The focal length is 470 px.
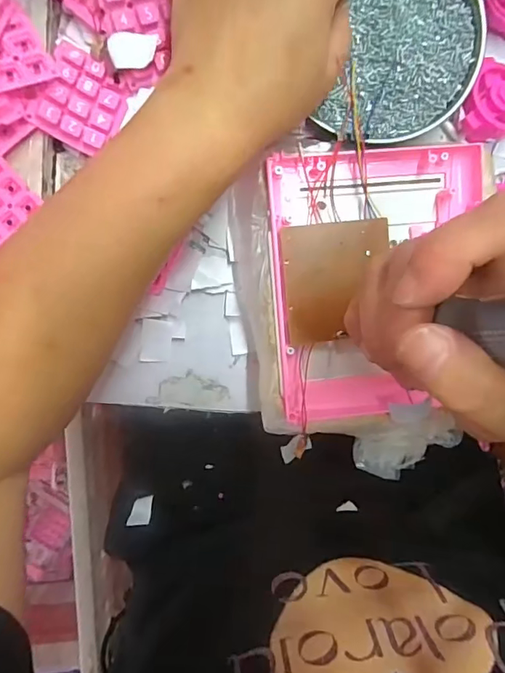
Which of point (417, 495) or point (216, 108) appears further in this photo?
point (417, 495)

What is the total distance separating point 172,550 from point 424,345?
35.6 cm

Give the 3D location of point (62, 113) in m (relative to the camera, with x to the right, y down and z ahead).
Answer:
(-0.115, -0.136, 0.285)

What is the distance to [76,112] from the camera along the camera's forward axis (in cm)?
29.1

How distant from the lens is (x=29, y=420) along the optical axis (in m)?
0.224

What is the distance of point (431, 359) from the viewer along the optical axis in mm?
141

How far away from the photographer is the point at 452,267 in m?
0.133

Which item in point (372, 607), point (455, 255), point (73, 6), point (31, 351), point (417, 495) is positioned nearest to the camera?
point (455, 255)

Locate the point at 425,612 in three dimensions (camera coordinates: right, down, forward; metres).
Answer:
(0.085, 0.134, 0.234)

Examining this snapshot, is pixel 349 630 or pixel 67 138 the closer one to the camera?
pixel 349 630

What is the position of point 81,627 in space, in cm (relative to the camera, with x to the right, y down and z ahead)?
(-21.3, 36.3, 62.4)

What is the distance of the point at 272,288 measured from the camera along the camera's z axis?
0.947 feet

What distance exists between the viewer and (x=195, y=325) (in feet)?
1.074

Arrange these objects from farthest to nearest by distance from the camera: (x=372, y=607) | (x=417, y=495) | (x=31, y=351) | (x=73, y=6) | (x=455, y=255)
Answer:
(x=417, y=495) → (x=73, y=6) → (x=372, y=607) → (x=31, y=351) → (x=455, y=255)

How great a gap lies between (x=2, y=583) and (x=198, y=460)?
22.2cm

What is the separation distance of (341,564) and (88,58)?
0.338 m

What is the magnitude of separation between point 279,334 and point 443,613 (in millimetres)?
166

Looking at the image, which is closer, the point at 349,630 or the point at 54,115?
the point at 349,630

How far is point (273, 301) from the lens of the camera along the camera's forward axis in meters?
0.290

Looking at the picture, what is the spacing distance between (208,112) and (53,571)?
876mm

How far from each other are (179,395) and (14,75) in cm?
21.7

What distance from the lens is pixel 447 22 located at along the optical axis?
0.289 meters

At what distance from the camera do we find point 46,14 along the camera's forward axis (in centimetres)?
28.4
